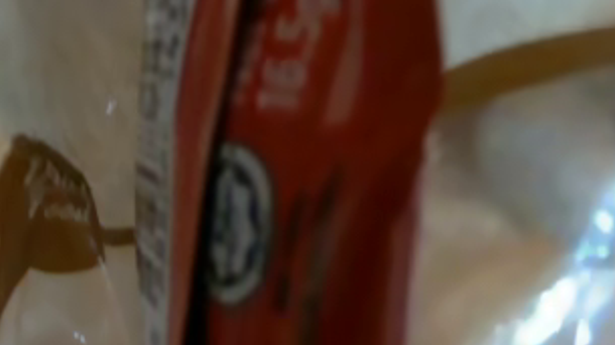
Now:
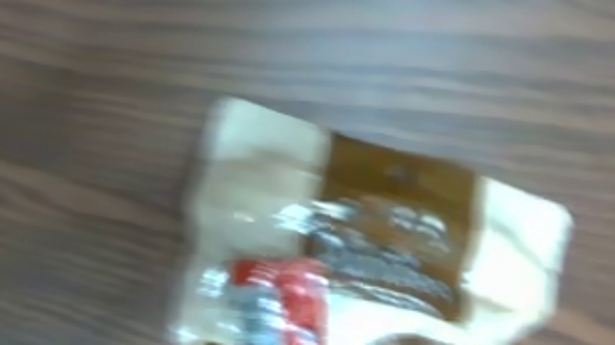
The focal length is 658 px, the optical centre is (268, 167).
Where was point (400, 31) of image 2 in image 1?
out of view
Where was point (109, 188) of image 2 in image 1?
out of view
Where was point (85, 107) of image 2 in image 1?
out of view
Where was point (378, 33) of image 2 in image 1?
out of view
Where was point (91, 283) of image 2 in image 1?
out of view
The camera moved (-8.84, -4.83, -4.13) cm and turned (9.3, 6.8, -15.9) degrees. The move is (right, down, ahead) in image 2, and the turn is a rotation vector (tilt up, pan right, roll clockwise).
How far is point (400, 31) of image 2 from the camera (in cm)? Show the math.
In image 1: out of view, so can't triangulate
Estimated depth ≈ 26.3 cm
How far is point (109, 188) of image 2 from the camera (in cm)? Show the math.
In image 1: out of view, so can't triangulate
Estimated depth ≈ 26.4 cm
